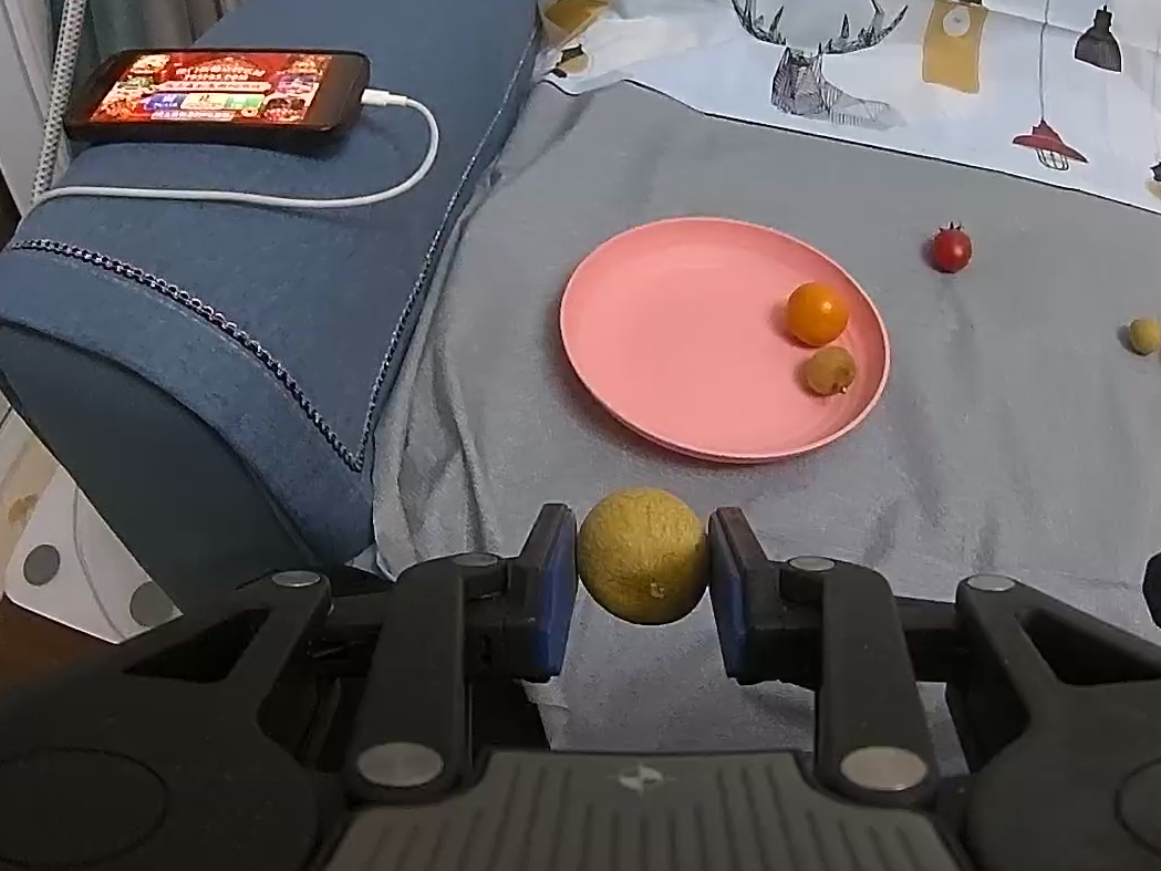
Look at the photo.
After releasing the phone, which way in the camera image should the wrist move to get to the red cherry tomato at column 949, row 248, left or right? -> right
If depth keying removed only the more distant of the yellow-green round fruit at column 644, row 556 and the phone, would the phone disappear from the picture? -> yes
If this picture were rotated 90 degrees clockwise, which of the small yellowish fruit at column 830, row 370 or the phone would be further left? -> the small yellowish fruit
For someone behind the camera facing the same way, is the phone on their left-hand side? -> yes
